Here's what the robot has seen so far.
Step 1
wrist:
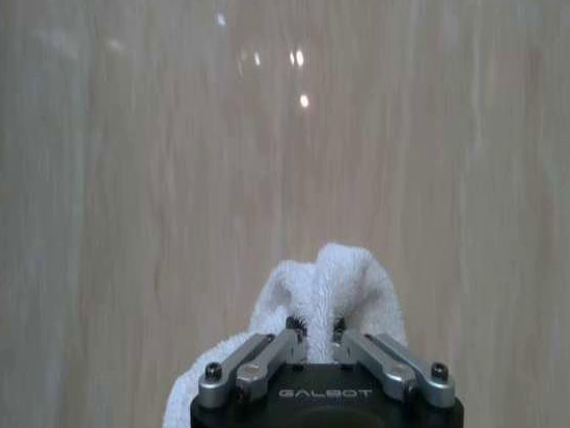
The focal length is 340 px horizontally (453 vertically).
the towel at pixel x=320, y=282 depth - 18.4 centimeters.
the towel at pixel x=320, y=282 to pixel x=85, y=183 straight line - 19.3 centimeters.
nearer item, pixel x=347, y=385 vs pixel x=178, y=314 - Pixel x=347, y=385.
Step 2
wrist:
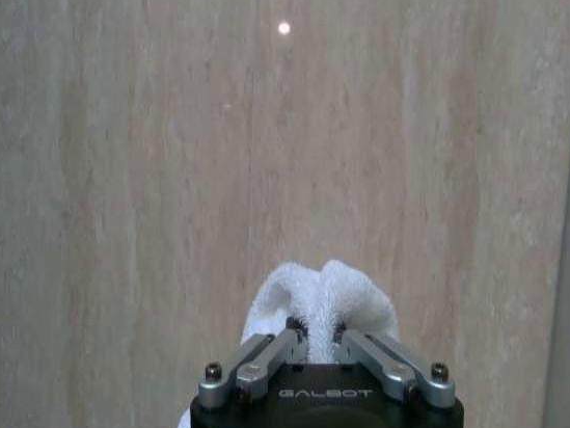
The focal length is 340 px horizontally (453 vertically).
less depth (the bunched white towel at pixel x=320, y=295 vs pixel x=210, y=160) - The bunched white towel at pixel x=320, y=295.
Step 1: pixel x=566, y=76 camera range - 21.5 centimeters.
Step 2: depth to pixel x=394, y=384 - 12.6 centimeters.
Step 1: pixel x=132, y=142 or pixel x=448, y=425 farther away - Pixel x=132, y=142.
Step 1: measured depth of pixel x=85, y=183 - 25.9 centimeters.
